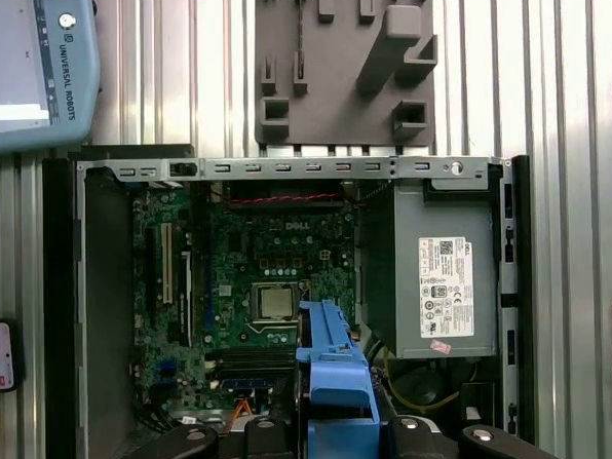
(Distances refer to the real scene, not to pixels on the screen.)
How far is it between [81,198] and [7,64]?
250 mm

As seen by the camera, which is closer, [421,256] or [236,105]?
[421,256]

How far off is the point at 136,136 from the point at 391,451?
445mm

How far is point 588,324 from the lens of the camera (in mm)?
484

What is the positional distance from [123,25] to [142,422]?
44.4 centimetres

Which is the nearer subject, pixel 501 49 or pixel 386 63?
pixel 386 63

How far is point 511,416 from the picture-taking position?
306 mm

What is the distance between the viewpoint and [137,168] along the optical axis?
291 mm

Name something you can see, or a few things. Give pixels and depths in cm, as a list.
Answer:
- teach pendant (28,56): 42.4 cm
- motherboard (269,282): 44.4 cm
- blue bracket (331,375): 13.2 cm
- grey power supply box (444,282): 31.6 cm

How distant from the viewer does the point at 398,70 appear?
17.78 inches

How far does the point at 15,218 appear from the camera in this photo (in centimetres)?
45.2

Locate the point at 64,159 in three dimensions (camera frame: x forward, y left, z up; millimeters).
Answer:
(290, 174, 50)

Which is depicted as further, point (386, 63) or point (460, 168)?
point (386, 63)

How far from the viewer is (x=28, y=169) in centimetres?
45.2

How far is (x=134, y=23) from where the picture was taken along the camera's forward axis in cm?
46.5

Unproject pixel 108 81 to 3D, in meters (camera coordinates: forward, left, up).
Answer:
(0.460, 0.225, 0.168)

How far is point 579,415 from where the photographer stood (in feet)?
1.573

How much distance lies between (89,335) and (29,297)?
0.212m
